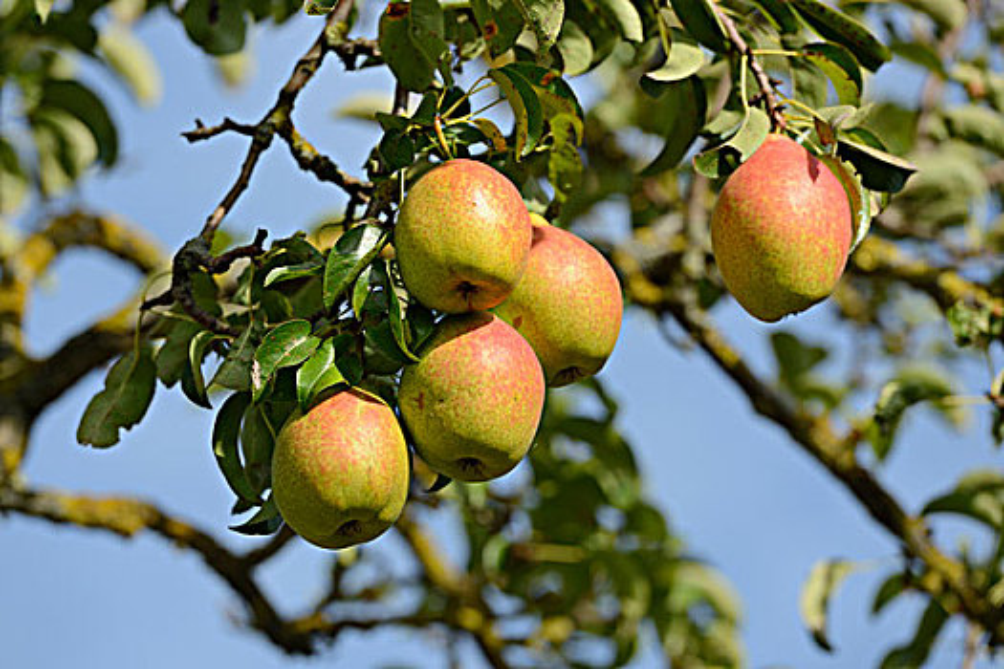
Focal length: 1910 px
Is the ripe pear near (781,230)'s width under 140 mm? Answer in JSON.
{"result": true}
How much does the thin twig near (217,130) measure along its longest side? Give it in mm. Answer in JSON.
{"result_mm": 38}
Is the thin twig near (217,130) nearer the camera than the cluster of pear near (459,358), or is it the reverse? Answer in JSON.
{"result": "cluster of pear"}
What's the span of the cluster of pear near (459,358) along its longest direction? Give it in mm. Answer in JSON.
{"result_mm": 175}
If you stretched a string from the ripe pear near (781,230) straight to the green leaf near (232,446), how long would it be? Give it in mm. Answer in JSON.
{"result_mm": 278}
